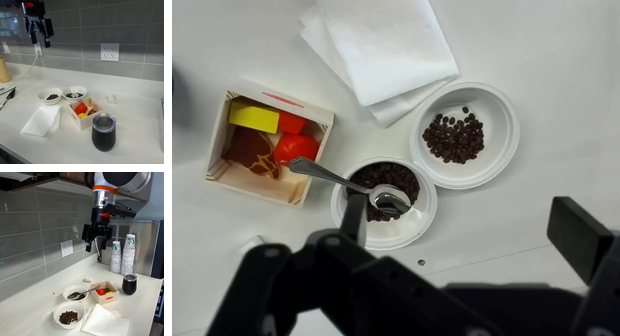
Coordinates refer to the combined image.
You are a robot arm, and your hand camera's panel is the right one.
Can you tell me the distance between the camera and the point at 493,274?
0.650 m

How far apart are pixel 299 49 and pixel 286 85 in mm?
50

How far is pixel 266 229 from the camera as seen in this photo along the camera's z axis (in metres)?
0.547

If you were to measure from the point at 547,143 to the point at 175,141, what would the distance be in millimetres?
554

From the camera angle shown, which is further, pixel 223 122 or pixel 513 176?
pixel 513 176

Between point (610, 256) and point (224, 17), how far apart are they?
0.473m

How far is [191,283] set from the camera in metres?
0.571

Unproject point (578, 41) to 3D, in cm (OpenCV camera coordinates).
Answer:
(26.1, -18.0, 49.2)

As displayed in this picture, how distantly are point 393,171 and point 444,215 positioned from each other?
0.442 ft

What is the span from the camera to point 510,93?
51.0 cm

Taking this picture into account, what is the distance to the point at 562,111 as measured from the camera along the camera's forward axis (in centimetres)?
53.3

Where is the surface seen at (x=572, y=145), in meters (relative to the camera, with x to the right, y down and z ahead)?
(0.286, -0.037, 0.560)

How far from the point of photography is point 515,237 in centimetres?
62.1

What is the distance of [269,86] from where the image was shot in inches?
18.10

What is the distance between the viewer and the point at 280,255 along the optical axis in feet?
0.346

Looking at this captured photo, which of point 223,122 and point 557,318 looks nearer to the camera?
point 557,318

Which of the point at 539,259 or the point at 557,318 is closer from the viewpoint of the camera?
the point at 557,318
